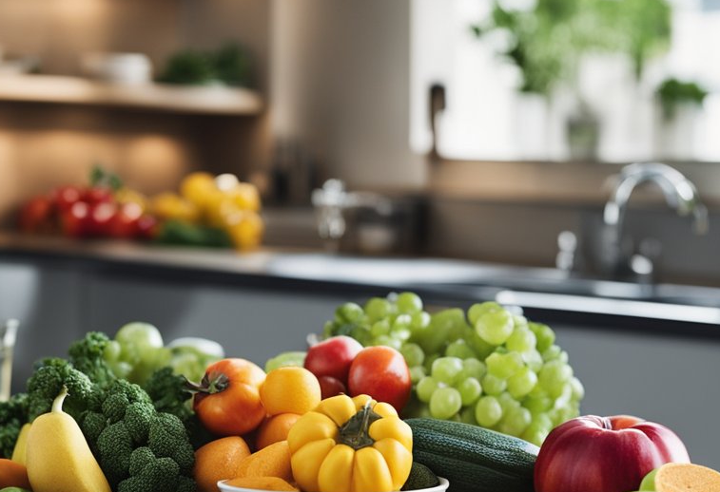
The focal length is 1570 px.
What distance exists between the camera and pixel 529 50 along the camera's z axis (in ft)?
15.6

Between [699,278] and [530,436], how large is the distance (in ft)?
8.93

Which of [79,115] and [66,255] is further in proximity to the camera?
[79,115]

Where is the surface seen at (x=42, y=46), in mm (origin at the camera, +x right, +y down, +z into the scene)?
(-1162, -732, 5760)

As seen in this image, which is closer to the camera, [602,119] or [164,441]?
[164,441]

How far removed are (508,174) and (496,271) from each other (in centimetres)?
60

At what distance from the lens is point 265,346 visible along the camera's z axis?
424 cm

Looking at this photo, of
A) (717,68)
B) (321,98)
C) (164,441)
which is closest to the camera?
(164,441)

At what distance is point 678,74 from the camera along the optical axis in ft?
15.3

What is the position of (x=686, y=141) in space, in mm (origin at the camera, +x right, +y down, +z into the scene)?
(931, -297, 4474)

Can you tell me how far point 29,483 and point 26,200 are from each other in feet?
14.3

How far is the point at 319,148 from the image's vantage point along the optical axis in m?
5.61

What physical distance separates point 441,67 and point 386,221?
554 mm

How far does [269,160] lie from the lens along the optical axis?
229 inches

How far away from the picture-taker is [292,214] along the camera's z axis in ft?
18.1

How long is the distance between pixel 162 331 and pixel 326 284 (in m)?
0.77

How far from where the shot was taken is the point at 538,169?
4898 mm

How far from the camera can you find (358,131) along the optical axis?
5429 millimetres

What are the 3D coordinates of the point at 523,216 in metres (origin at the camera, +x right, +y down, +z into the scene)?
(0.51, -0.09, 4.87)

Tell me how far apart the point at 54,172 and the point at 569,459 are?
4633mm

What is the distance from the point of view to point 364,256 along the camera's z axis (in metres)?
5.06

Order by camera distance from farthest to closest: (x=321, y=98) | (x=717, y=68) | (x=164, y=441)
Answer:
(x=321, y=98) > (x=717, y=68) > (x=164, y=441)

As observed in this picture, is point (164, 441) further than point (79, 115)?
No
